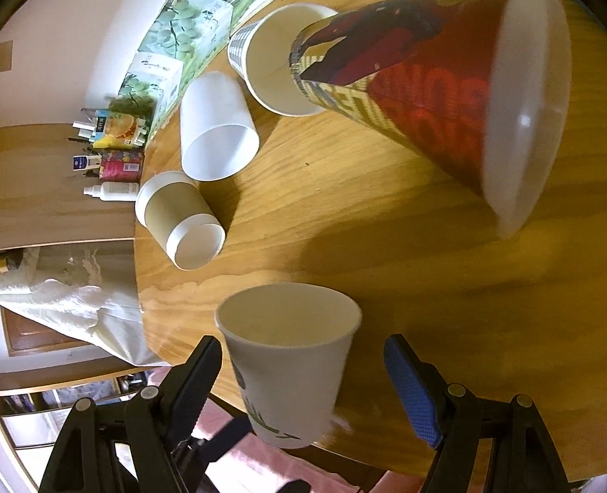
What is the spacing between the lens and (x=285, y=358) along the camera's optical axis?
0.301 ft

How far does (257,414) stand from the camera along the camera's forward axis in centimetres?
11.1

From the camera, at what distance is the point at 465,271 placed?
10.2 centimetres

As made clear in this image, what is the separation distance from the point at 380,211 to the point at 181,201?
16.4 centimetres

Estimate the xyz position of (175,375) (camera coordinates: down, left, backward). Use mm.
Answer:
(46, 48, -77)

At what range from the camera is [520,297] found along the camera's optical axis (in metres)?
0.083

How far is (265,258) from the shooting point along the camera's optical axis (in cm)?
19.1

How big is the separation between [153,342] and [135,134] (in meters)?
0.442

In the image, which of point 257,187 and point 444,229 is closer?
point 444,229

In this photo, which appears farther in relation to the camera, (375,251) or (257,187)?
(257,187)

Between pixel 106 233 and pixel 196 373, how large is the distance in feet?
1.790

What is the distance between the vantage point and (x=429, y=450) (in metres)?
0.103

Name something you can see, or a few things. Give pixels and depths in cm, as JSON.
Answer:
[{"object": "red printed cup", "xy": [433, 96], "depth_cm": 4.9}]

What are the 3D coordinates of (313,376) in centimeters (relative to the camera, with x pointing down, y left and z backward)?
(5.4, -0.4, -9.8)

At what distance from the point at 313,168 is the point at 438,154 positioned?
104mm

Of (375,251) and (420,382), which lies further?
(375,251)

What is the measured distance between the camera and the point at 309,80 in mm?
97

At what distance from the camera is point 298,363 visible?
93mm
